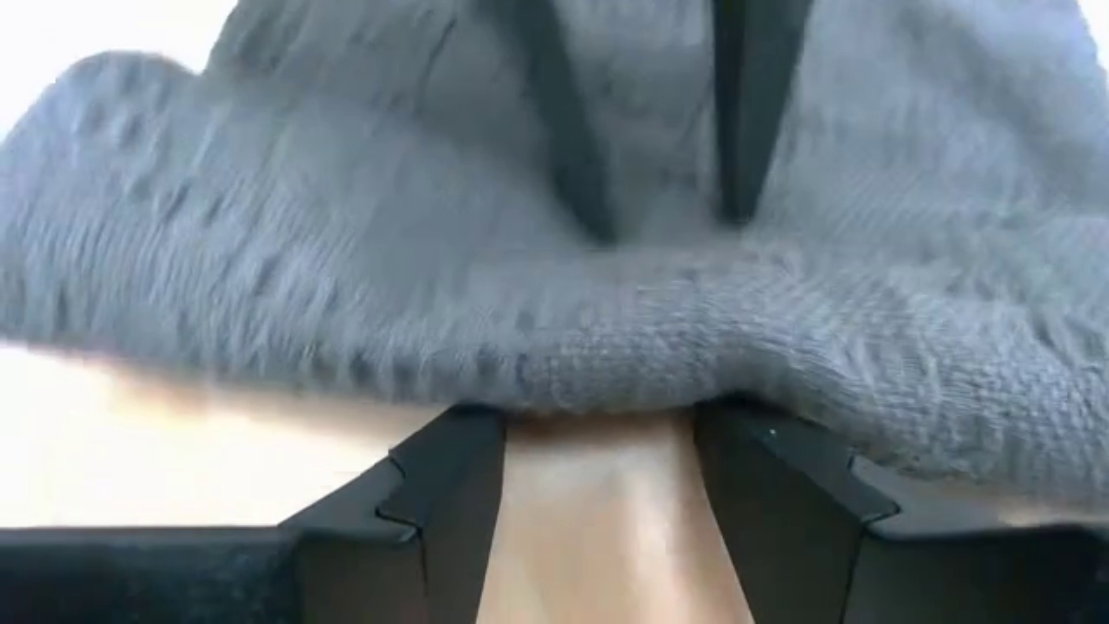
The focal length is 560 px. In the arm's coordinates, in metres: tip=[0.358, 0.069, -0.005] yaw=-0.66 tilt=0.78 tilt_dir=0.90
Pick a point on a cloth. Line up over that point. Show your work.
Cloth: at (283, 222)
Spot straight below the gripper: (608, 409)
Error right in the picture ~ -0.067 m
Error up in the picture ~ 0.037 m
Picture right, in the arm's axes = (cos(yaw), sin(yaw)) = (cos(-0.66), sin(-0.66)) = (0.790, -0.613)
Picture up, in the arm's axes = (-sin(yaw), cos(yaw)) = (0.613, 0.790)
Move = error right * picture right + error up * picture up = -0.067 * (0.790, -0.613) + 0.037 * (0.613, 0.790) = (-0.030, 0.070) m
New position = tip + move = (0.358, 0.069) + (-0.030, 0.070) = (0.328, 0.139) m
Distance to move = sqrt((-0.030)**2 + 0.070**2) = 0.076 m
Already lined up (within 0.02 m)? 0.076 >= 0.02, so no
